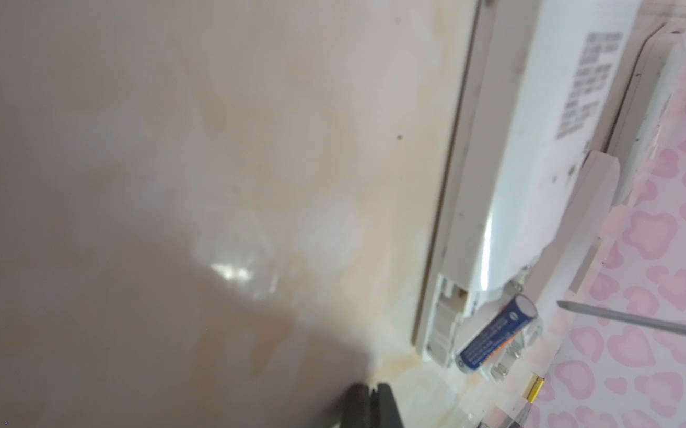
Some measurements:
**Question:** Of the two, the blue battery at <498, 330> and the white remote at <526, 162>, which one is farther back?
**Answer:** blue battery

**Question:** Which sits in front relative to the camera, the point at <503, 335> or the point at <621, 285>?
**Answer:** point at <503, 335>

**Question:** Can you tell how far the point at <148, 379> is from the camera in cm?
**Answer:** 5.0

